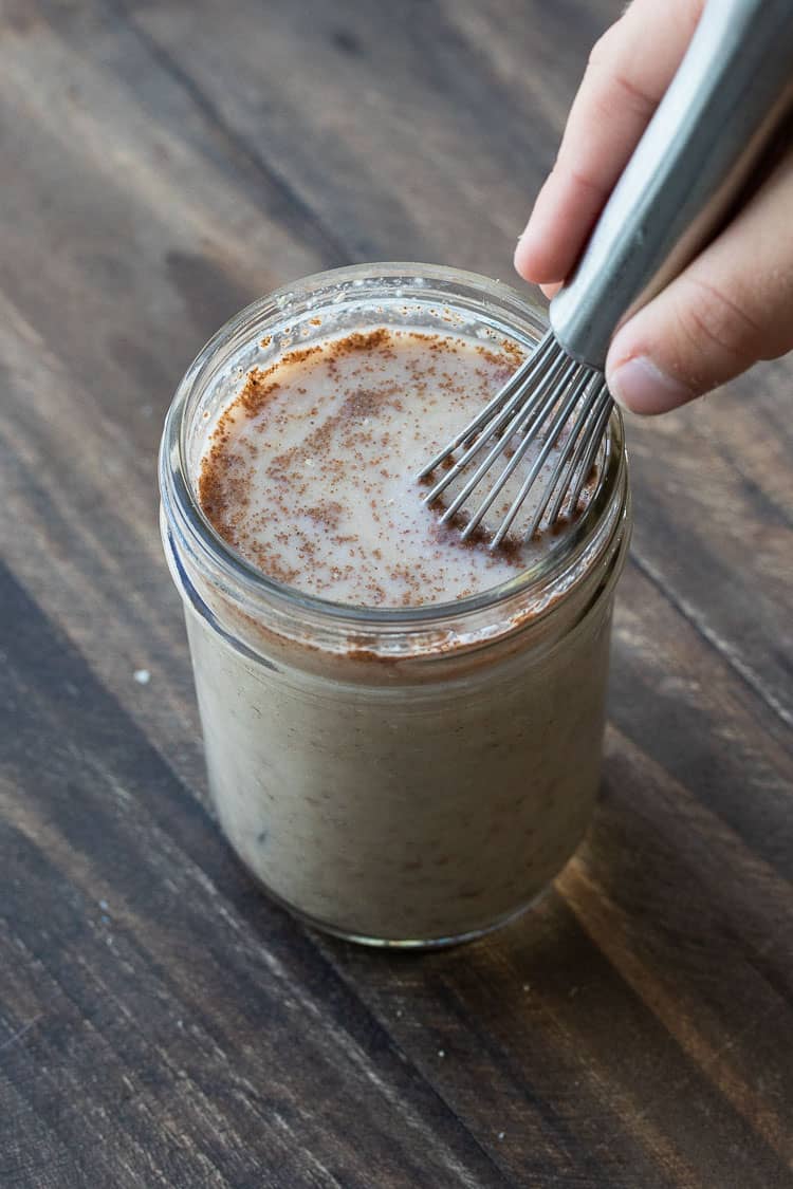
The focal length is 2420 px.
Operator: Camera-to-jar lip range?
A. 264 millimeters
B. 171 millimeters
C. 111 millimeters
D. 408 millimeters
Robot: D
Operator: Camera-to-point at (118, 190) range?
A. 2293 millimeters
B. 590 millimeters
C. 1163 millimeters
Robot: B
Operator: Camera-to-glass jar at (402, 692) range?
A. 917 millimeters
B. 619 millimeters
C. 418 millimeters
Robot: C
